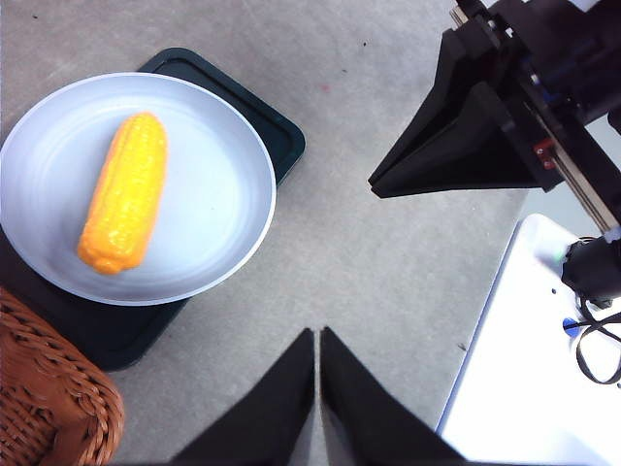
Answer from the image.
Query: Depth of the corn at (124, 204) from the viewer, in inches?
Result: Around 12.2 in
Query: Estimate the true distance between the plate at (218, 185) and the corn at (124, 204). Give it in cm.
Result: Around 9.4 cm
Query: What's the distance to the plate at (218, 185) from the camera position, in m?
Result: Around 0.388 m
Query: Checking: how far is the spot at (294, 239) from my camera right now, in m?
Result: Around 0.397 m
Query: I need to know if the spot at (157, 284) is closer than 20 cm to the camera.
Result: Nope
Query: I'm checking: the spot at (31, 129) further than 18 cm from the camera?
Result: Yep
